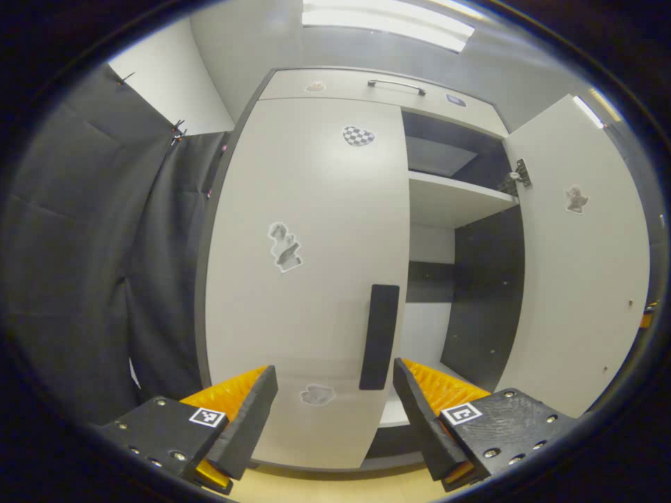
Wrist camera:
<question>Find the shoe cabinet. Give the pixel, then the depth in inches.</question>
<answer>(333, 279), 11 in</answer>
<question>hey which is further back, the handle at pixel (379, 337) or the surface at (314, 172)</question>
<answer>surface at (314, 172)</answer>
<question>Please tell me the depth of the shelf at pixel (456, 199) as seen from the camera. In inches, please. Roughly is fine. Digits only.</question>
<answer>15</answer>
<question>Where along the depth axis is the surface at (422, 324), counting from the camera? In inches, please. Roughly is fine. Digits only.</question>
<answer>23</answer>
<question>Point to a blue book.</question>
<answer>Can't see any blue book</answer>
